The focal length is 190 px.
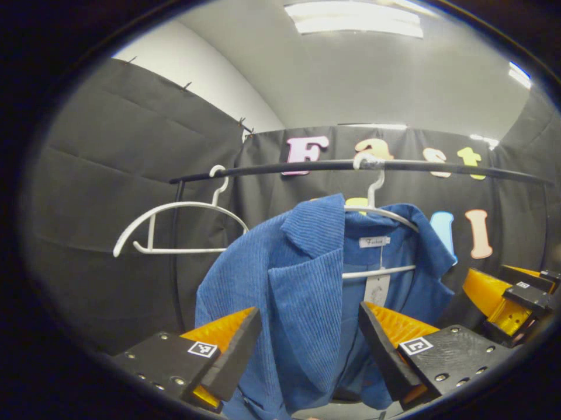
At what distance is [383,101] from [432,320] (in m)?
2.755

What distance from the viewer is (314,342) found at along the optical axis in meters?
0.142

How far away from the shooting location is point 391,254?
25.1 centimetres

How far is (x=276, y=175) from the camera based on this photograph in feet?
3.755

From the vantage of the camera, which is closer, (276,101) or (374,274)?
(374,274)

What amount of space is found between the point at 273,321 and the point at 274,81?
8.578ft

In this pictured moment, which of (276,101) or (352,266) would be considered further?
(276,101)

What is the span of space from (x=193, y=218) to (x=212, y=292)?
2.921 feet

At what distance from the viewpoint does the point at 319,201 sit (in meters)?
0.204

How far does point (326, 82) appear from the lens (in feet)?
5.763

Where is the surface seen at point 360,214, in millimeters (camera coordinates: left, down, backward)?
(-105, 7, -230)

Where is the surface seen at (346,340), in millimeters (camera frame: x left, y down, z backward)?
(-99, 242, -218)

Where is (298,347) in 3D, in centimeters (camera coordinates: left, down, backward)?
(-1.3, 16.2, -14.3)

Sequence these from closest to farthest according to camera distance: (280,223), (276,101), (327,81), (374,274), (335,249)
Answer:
(335,249), (280,223), (374,274), (327,81), (276,101)

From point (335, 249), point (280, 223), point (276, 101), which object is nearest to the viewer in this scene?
point (335, 249)

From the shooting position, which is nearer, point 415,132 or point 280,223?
point 280,223

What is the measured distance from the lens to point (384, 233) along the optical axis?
0.834ft

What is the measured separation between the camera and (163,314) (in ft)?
2.178

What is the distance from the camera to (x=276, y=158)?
1185 millimetres

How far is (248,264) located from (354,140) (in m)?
1.156

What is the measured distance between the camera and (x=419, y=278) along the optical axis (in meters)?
0.212

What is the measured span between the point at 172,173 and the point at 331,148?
946mm

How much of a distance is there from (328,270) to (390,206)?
17.8 centimetres
